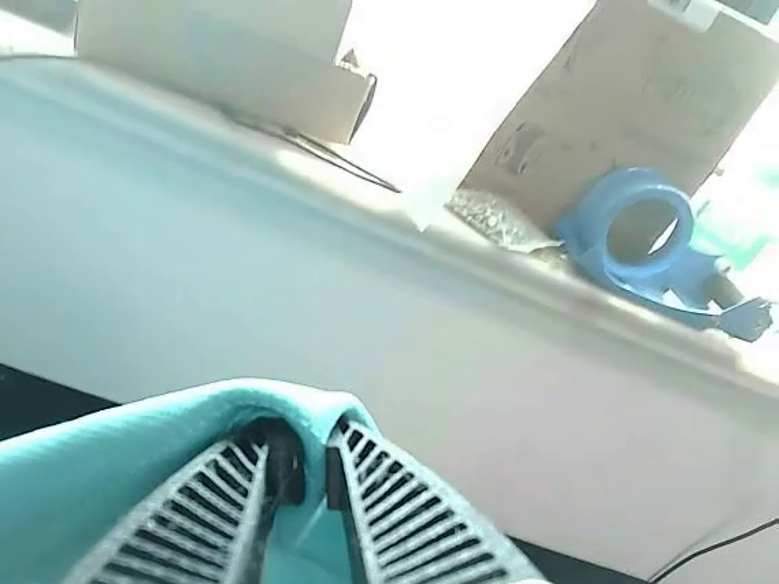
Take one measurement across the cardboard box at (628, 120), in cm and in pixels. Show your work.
Real size ≈ 16.5 cm
Edge pixels: (552, 61), (705, 179)
Size in pixels = √((705 − 552)² + (179 − 61)²) = 193 px
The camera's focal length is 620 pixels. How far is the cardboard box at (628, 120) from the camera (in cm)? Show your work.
Depth = focal length × real size ÷ size in pixels = 620 × 16.5 ÷ 193 = 53.0 cm
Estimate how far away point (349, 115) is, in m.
0.455
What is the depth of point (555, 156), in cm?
52.6
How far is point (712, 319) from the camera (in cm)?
50.9
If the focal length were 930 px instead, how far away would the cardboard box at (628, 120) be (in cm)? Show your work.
Depth = focal length × real size ÷ size in pixels = 930 × 16.5 ÷ 193 = 79.5 cm
